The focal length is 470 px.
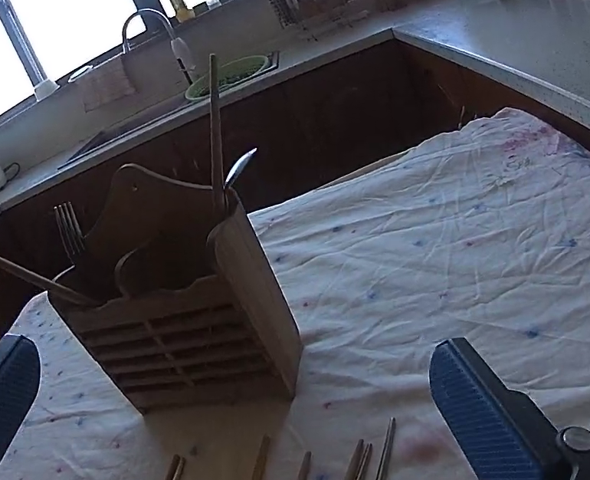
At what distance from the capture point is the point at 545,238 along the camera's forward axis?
0.356 metres

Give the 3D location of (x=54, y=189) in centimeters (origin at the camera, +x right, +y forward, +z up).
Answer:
(-78.3, 139.5, 15.7)

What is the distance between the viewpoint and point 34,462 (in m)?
0.345

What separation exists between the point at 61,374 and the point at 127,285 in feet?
0.820

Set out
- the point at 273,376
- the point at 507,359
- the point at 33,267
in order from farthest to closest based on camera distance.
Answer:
the point at 33,267
the point at 273,376
the point at 507,359

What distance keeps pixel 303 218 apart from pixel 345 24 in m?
1.227

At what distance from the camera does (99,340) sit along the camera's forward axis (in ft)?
1.068

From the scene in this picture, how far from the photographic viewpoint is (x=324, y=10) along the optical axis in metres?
1.500

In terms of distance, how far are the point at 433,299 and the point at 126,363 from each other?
0.792 feet

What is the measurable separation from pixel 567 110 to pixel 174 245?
0.431 meters

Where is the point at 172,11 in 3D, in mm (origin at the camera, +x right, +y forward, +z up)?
(-467, 1669, 905)

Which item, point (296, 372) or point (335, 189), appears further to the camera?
point (335, 189)

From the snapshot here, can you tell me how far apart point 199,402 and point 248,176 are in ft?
3.600

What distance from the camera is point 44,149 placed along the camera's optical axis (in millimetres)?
1876

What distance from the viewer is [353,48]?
1.219 m

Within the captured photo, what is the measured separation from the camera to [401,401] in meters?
0.290

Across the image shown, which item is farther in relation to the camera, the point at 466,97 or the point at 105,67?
the point at 105,67

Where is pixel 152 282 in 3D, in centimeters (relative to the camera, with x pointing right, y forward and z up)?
(-9.7, 31.4, -3.0)

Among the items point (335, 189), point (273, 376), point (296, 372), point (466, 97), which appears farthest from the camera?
point (466, 97)

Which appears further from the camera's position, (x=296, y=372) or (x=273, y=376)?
(x=296, y=372)

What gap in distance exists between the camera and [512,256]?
1.173 feet

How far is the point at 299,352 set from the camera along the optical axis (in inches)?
14.38

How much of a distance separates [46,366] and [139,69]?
1.526 m
